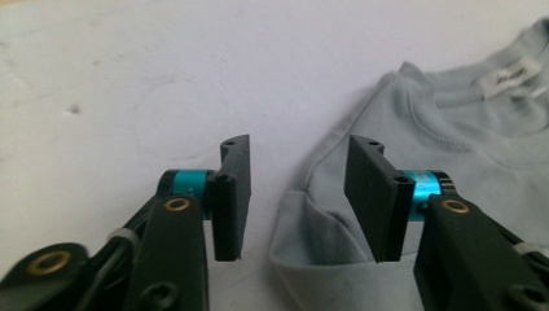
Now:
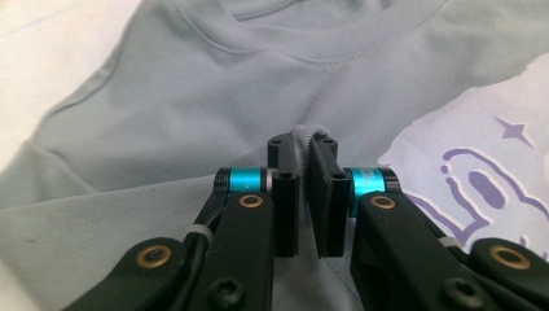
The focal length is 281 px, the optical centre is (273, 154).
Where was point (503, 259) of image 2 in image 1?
on the gripper
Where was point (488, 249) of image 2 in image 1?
on the gripper
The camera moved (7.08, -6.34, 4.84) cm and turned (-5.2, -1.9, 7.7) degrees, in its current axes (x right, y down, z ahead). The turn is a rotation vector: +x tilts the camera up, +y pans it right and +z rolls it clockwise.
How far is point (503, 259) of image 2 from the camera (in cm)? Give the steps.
Match in image 1: it moves with the camera, so can't triangulate
Estimated depth ≈ 5.7 cm
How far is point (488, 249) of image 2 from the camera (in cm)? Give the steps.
Match in image 1: it moves with the camera, so can't triangulate
Estimated depth ≈ 6.0 cm
